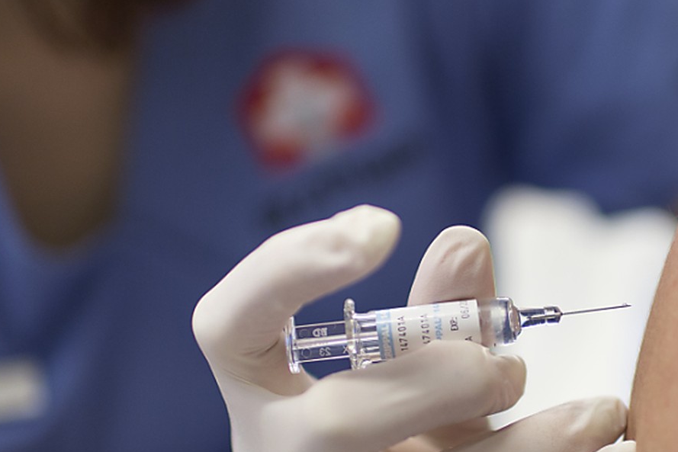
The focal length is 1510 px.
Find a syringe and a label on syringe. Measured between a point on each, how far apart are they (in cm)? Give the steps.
Syringe: at (412, 328), depth ≈ 37.8 cm
Label on syringe: at (427, 325), depth ≈ 37.8 cm
Offset in the image plane ≈ 0.4 cm
Depth offset = 37.8 − 37.8 = 0.0 cm
Total distance = √(offset in the image plane² + depth offset²) = √(0.4² + 0.0²) = 0.4 cm
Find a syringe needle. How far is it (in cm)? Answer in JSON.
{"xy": [596, 309], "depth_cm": 38.8}
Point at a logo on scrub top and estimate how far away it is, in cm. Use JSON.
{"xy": [303, 107], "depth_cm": 56.2}
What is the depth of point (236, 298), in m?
0.36
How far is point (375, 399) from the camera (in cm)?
36.2
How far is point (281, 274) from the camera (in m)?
0.35
